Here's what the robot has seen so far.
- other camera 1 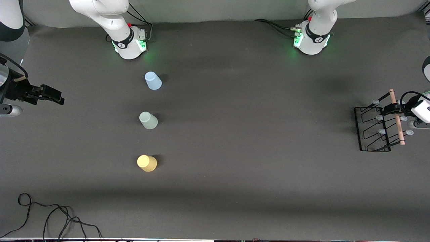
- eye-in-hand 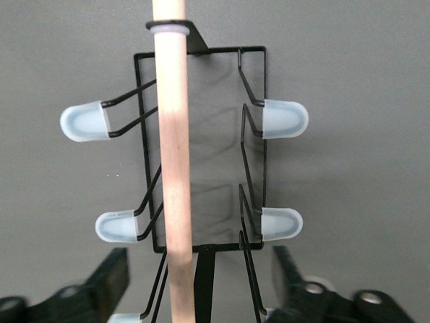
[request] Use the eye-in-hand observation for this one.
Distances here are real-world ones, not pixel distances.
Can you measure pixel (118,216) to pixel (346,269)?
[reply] about 12.0 inches
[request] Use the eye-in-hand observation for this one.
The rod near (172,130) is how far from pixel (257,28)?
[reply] about 7.8 inches
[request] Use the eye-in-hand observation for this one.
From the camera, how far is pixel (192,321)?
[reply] about 6.3 inches
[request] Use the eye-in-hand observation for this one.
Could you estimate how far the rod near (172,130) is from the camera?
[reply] about 4.9 inches
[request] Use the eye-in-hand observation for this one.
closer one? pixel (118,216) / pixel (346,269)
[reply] pixel (118,216)
